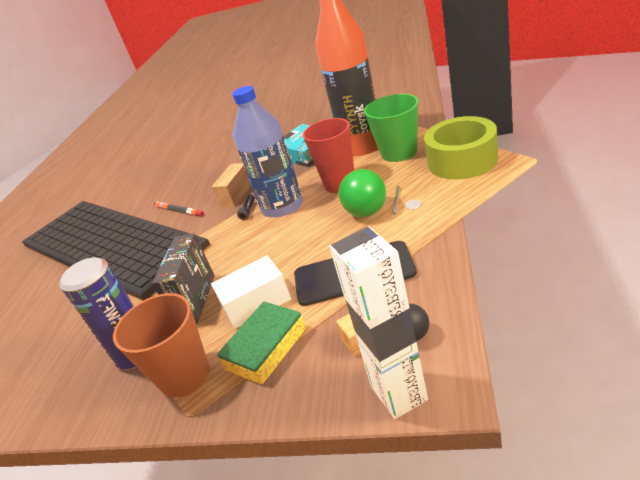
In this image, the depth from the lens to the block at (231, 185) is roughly 87.1 cm.
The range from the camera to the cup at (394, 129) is 82.2 cm.
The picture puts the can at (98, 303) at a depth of 57.0 cm.
